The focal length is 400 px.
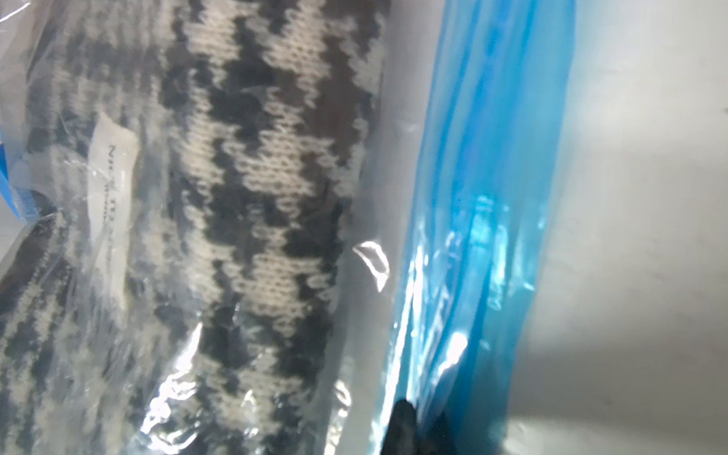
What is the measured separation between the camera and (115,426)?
12.1 centimetres

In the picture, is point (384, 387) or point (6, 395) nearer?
point (384, 387)

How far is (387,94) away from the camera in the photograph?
90 millimetres

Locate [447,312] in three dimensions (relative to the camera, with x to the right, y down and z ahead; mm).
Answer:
(18, 16, 83)

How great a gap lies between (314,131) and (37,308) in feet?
0.45

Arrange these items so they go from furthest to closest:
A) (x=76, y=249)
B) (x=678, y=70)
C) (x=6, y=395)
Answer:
(x=6, y=395) → (x=76, y=249) → (x=678, y=70)

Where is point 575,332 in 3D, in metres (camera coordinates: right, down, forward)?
(0.040, 0.018, 0.072)

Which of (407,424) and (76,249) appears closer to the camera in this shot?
(407,424)

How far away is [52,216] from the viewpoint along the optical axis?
6.30 inches

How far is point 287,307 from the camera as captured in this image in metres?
0.09

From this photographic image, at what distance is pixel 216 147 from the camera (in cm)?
8.8

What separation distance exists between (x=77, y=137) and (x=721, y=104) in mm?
170

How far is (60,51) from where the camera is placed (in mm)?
146

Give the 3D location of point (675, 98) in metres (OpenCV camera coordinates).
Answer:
(0.051, -0.020, 0.059)

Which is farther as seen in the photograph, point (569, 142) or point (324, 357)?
point (324, 357)

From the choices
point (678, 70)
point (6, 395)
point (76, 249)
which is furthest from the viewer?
point (6, 395)

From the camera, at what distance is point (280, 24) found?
85 millimetres

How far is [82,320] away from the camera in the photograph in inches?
5.54

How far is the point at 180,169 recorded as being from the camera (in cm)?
9.2

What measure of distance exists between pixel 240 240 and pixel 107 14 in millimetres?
85

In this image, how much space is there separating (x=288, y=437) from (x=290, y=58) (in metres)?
0.08

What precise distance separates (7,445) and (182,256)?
0.471 ft

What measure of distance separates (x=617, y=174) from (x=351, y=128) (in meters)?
0.06
